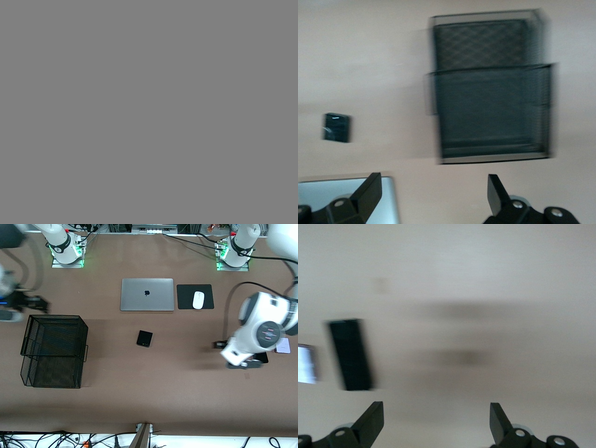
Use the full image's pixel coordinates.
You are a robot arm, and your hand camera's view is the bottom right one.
Seen from the camera, which is farther off, the spot at [519, 267] or the white phone near [306, 364]?
Answer: white phone near [306, 364]
Seen from the camera, which is farther off, the long black phone near [351, 355] or the spot at [394, 434]?
Answer: spot at [394, 434]
Seen from the camera, which is farther off, the spot at [541, 309] or the spot at [503, 399]?
Answer: spot at [503, 399]
Given 0.2 m, is the spot at [475, 341] nearer the camera than that?
Answer: no
Guess how far the spot at [455, 349] is from the lens. (in m) Leave out the unit.
Answer: 0.358
